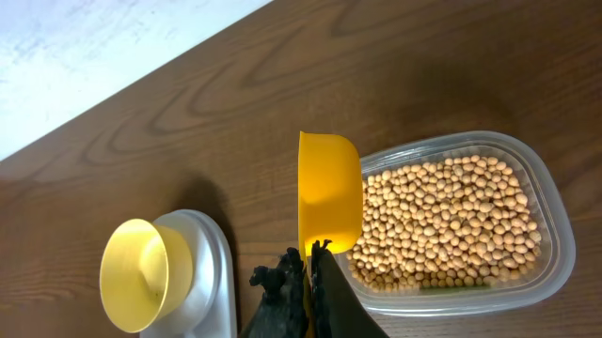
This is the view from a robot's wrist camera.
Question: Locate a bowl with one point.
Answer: (141, 275)

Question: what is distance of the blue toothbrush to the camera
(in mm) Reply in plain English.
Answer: The camera can't see the blue toothbrush from here.

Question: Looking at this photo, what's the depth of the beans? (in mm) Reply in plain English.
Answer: As far as I can tell, the beans are 226 mm from the camera.

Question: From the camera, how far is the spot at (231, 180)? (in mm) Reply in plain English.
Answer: The camera sees the spot at (231, 180) at a depth of 398 mm.

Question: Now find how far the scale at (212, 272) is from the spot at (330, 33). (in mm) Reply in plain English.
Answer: Straight-line distance, the spot at (330, 33) to the scale at (212, 272): 314 mm.

